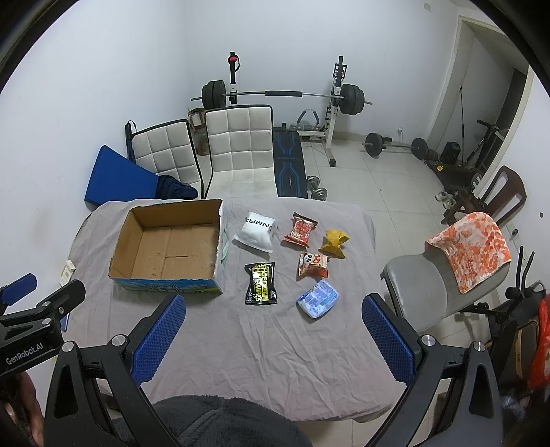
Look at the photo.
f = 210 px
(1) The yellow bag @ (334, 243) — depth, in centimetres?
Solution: 60.6 centimetres
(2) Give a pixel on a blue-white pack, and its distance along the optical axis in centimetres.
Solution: (318, 298), 52.9 centimetres
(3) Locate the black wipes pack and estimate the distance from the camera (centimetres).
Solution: (261, 284), 57.6 centimetres
